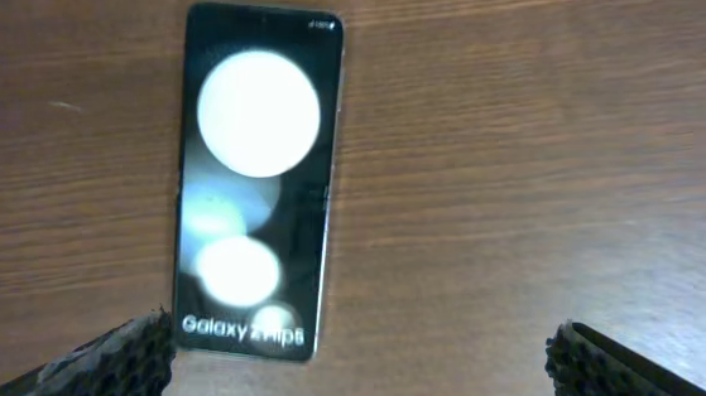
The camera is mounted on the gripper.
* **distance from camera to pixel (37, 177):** 8 inches
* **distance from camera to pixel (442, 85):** 8 inches
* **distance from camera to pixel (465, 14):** 7 inches
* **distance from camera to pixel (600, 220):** 8 inches
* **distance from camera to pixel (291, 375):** 8 inches
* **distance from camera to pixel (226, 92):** 8 inches
